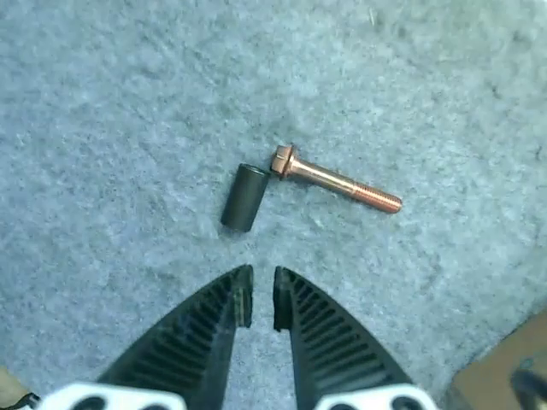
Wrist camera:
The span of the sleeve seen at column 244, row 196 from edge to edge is 1.8 centimeters.
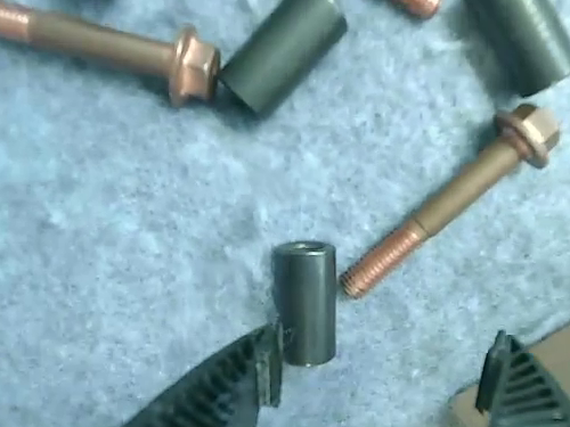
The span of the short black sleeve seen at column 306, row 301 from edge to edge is 1.8 centimeters.
